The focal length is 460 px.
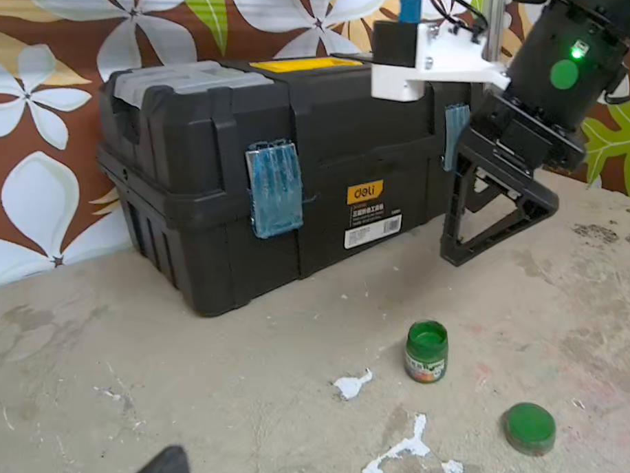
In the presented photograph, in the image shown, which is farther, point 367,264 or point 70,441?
point 367,264

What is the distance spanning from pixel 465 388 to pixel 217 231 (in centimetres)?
23.2

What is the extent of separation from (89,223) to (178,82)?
9.92 inches

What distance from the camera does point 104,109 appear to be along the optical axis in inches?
19.27

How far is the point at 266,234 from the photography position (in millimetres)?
421

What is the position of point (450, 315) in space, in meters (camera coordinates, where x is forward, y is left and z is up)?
(0.420, -0.128, -0.070)

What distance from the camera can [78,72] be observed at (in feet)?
1.771

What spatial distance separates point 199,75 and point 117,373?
0.242 meters

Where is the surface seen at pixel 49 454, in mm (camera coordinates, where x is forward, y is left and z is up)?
(343, 159, -126)

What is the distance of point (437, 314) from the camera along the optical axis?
424 millimetres

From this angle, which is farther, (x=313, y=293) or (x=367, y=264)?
(x=367, y=264)

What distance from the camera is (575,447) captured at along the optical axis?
28.9cm

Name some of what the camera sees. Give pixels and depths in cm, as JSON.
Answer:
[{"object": "jar", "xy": [428, 353], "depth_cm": 34.2}, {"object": "lid", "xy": [529, 428], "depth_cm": 29.4}]

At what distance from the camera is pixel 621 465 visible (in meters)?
0.272

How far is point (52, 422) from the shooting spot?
0.366 meters

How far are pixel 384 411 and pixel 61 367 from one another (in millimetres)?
253

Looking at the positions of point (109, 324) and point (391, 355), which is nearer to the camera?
point (391, 355)

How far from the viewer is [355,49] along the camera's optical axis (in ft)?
2.298
